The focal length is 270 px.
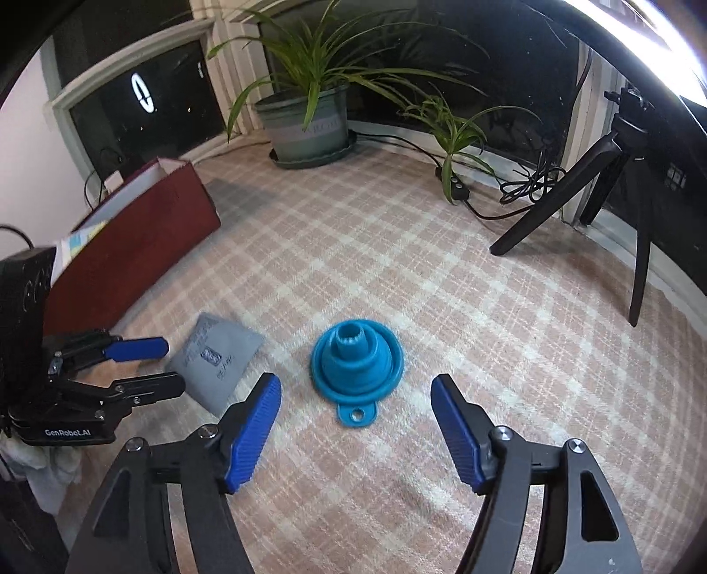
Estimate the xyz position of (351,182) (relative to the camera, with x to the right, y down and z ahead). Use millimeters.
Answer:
(-5, -161, 330)

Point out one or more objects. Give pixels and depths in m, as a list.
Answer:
- box (133, 239): 0.220 m
- funnel (357, 364): 0.152 m
- pouch (217, 358): 0.189 m

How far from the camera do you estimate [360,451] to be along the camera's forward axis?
14.9cm

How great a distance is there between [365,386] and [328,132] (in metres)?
0.354

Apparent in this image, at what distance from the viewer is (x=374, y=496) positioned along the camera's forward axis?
131 millimetres

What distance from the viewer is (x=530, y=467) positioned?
54 millimetres

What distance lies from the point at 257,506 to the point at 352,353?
11.9 centimetres

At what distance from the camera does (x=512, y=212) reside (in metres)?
0.259

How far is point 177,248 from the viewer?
275 millimetres

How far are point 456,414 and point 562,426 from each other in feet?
0.409

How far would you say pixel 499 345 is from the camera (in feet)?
0.581

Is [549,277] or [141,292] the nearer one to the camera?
[549,277]

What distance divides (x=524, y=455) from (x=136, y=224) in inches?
13.89

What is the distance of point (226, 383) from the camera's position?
0.593ft

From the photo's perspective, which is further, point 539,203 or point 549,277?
point 549,277

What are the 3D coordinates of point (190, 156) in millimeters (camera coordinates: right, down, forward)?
(-411, -375, 514)

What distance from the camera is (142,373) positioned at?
196mm

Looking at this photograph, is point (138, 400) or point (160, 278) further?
point (160, 278)
